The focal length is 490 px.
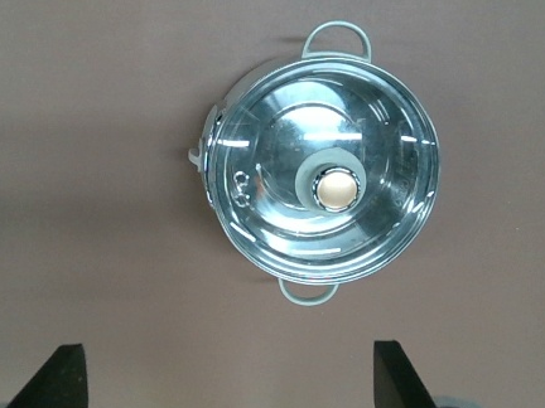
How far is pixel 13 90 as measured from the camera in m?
0.577

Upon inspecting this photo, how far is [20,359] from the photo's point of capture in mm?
682

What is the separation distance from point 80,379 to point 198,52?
0.497 metres

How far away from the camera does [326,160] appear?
46.3 centimetres

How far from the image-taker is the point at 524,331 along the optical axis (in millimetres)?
738

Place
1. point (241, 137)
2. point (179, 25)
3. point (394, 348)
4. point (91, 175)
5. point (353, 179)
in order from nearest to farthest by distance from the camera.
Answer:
point (394, 348) < point (353, 179) < point (241, 137) < point (179, 25) < point (91, 175)

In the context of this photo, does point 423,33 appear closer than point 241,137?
No

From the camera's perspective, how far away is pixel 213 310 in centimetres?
68.5

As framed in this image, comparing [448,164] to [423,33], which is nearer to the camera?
[423,33]

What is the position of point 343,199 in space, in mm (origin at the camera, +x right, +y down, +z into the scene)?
(66, -5, 458)

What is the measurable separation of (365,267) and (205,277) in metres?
0.236

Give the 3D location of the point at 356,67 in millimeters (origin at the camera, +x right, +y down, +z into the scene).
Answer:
(84, -137, 481)

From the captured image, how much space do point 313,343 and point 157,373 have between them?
0.744 ft

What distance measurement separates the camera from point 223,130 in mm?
499

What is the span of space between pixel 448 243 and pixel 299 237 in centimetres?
23.8

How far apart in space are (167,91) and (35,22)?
0.564 ft

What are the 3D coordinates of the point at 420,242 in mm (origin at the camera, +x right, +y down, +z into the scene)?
(204, 52, 682)

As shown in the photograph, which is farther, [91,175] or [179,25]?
[91,175]

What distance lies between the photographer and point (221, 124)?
1.624ft

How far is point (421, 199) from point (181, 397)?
1.477ft

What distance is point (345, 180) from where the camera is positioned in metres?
0.455

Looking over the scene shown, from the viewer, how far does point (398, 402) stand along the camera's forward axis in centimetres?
12.5

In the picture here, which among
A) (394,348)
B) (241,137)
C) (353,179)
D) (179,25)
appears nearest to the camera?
(394,348)
